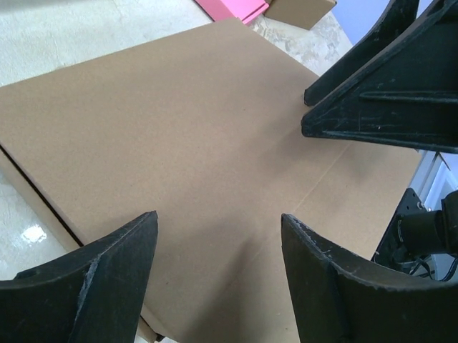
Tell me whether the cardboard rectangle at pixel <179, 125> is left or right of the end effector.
Left, judging by the image.

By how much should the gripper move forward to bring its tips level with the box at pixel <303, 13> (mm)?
Around 417 mm to go.

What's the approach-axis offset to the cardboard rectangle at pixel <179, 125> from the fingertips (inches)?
2.9 in in the pointing direction.

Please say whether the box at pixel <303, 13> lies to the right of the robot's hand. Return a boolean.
true

